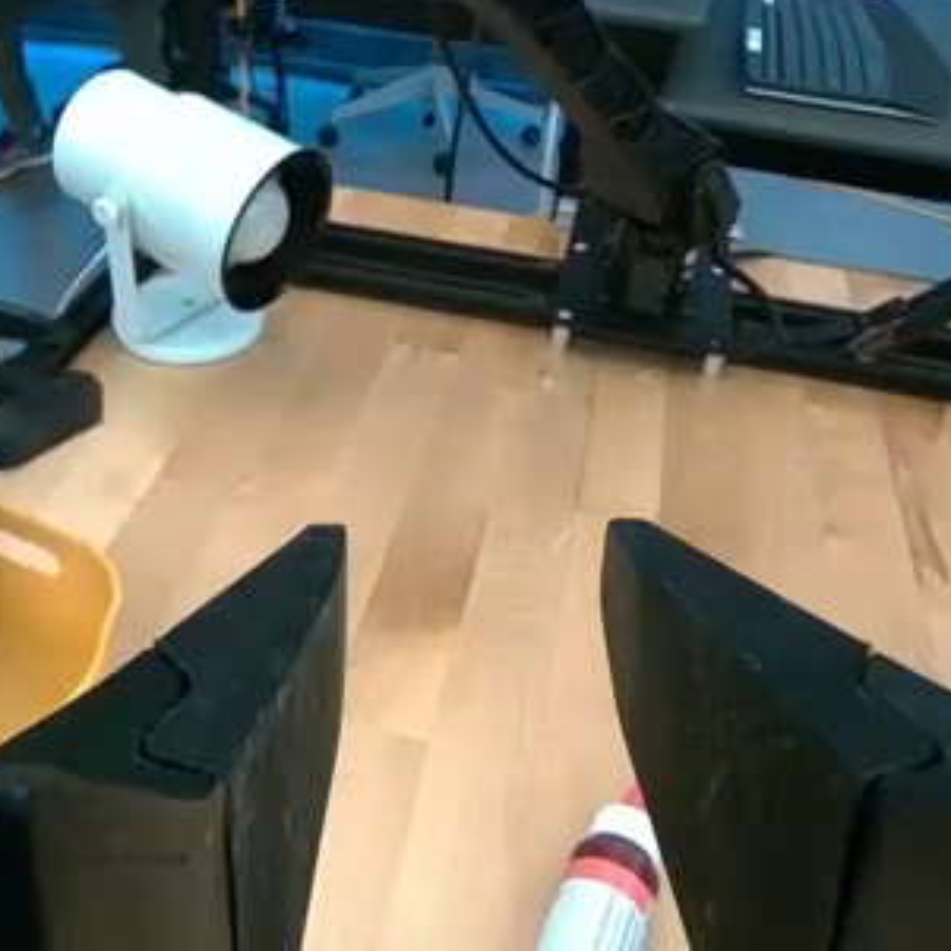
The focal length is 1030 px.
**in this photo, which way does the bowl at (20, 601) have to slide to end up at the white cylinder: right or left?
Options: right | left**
right

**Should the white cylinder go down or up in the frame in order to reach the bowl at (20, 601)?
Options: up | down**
down

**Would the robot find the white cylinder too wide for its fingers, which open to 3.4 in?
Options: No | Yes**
Yes

